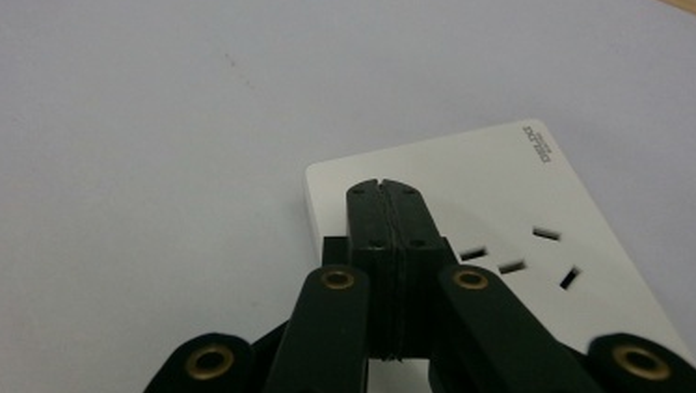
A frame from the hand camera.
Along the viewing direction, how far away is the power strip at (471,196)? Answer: 12.4 centimeters
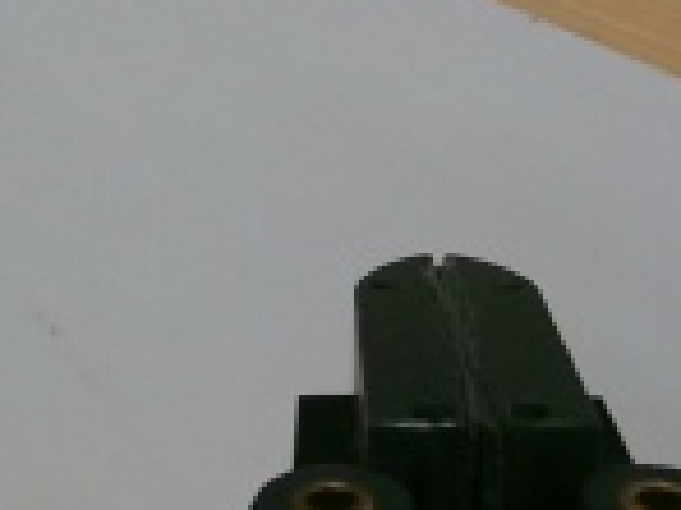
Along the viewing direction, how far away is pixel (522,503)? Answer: 7.6 centimeters
